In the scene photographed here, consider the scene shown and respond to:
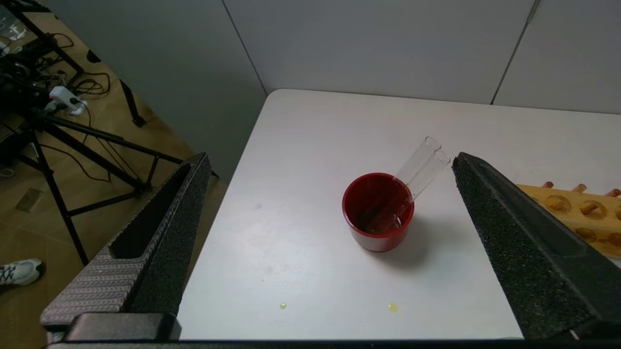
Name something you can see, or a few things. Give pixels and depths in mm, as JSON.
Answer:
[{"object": "red cup", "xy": [379, 214], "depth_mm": 419}]

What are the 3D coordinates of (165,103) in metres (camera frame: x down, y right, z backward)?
(-0.181, -0.374, -0.822)

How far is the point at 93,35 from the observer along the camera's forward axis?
0.64 metres

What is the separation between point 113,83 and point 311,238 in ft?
7.10

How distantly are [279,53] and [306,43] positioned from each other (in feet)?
0.19

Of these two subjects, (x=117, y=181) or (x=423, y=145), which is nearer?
(x=423, y=145)

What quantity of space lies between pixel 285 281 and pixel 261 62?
37.9 centimetres

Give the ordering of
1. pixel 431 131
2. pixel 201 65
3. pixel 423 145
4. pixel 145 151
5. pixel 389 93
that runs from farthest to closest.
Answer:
pixel 145 151, pixel 201 65, pixel 389 93, pixel 431 131, pixel 423 145

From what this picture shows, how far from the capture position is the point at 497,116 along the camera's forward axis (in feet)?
1.61

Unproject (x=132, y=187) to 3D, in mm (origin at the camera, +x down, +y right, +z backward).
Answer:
(79, -891, -1581)

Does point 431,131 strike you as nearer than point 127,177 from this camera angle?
Yes

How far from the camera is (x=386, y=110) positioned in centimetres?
54.1

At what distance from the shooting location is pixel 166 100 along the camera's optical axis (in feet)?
2.65

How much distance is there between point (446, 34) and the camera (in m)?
0.41

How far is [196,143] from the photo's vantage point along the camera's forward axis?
101.1cm

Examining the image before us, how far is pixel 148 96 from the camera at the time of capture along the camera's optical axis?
2.677 ft

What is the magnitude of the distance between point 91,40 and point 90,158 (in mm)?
785

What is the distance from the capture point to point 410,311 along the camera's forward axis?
0.39 meters
